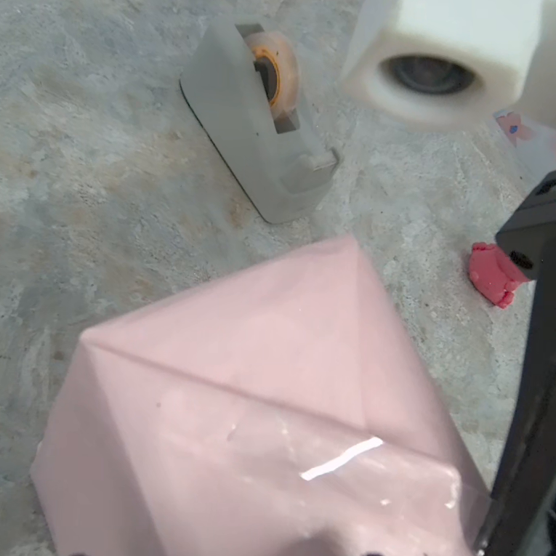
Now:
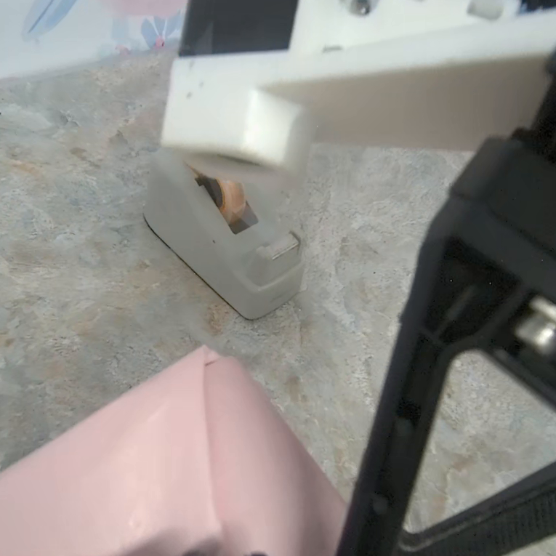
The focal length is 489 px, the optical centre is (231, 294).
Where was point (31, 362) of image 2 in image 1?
[55, 201]
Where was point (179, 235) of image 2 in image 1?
[219, 116]
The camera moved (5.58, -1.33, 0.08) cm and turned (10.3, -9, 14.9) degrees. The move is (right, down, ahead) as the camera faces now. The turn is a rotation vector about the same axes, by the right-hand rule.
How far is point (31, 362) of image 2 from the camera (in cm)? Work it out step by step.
Match in image 1: (55, 201)
Lens distortion: small, but non-square pixels can throw off triangulation
Estimated depth ≈ 26.5 cm
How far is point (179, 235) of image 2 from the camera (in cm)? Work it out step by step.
Match in image 1: (219, 116)
Lens distortion: small, but non-square pixels can throw off triangulation
Estimated depth ≈ 32.0 cm
